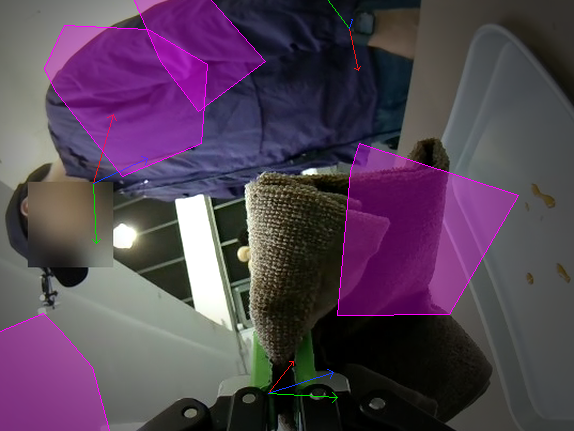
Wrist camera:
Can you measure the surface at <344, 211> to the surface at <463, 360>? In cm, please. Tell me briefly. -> About 10 centimeters.
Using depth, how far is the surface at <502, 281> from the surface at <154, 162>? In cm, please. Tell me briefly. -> Around 61 centimeters, point to point.
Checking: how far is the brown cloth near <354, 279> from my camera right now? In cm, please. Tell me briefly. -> About 13 centimeters from the camera.
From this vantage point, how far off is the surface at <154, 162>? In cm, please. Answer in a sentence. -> It's roughly 70 centimeters from the lens.
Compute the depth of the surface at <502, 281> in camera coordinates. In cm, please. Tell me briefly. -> Approximately 43 centimeters.
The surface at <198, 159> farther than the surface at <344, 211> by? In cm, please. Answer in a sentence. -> That's about 60 centimeters.
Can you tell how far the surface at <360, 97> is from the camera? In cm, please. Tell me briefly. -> About 67 centimeters.
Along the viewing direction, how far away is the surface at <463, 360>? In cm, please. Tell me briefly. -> 15 centimeters.
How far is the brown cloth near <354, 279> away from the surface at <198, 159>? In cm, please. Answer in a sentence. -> They're about 63 centimeters apart.
